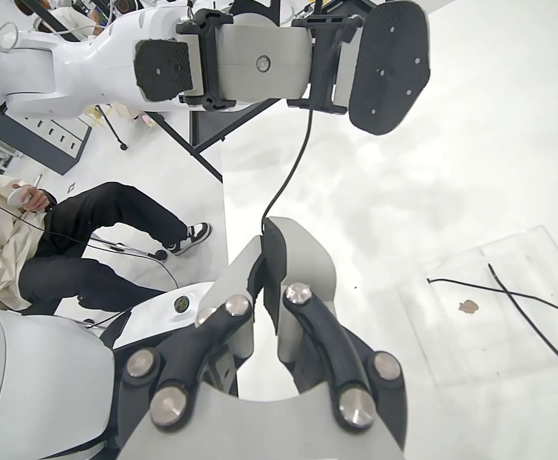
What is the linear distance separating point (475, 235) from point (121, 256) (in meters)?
1.647

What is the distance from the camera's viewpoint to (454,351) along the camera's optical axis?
0.209 metres

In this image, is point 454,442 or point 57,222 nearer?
point 454,442

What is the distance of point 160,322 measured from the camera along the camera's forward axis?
0.718 metres

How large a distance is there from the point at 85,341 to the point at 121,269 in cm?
115.1

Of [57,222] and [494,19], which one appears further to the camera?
[57,222]

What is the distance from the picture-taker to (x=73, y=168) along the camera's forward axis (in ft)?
8.820

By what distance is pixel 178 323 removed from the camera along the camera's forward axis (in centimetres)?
68.4

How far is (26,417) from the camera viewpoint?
273 millimetres

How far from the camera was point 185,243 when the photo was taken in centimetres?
117.8

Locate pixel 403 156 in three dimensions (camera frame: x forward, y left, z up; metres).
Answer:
(0.305, -0.150, 0.085)

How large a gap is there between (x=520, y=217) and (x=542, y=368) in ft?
0.411

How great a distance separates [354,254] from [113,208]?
92.5 centimetres

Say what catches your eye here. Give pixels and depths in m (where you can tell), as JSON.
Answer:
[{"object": "zip tie", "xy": [288, 174]}, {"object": "clear sheet", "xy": [503, 360]}, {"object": "desk", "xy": [471, 127], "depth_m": 0.280}]

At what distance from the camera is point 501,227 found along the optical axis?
229mm

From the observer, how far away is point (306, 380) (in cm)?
8.0

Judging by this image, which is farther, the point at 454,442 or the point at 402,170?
the point at 402,170

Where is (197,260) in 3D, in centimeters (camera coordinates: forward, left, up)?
(117.0, 38.8, -16.7)
